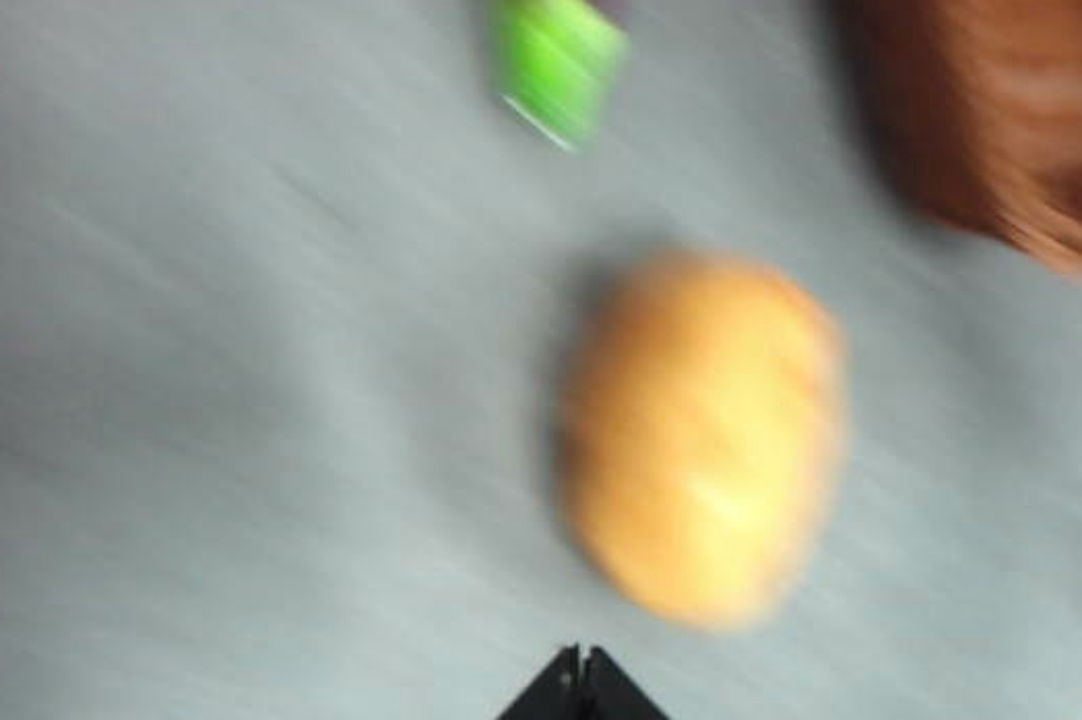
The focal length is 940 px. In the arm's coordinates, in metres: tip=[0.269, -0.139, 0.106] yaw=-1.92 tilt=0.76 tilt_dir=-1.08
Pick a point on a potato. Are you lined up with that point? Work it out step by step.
Potato: pixel (701, 411)
Where the gripper would land, going straight down: (357, 675)
Gap right in the picture ≈ 0.062 m
Gap up in the picture ≈ 0.058 m
Picture right, in the arm's axes = (cos(yaw), sin(yaw)) = (cos(-1.92), sin(-1.92)) = (-0.342, -0.940)
Picture up, in the arm's axes = (-sin(yaw), cos(yaw)) = (0.940, -0.342)
Move = gap right × picture right + gap up × picture up = 0.062 × (-0.342, -0.940) + 0.058 × (0.940, -0.342) = (0.033, -0.078) m
Goal = tip + move = (0.269, -0.139) + (0.033, -0.078) = (0.302, -0.217) m
Distance to move = √(0.033² + (-0.078)²) = 0.085 m
Lined up (within 0.02 m)? 0.085 ≥ 0.02, so no
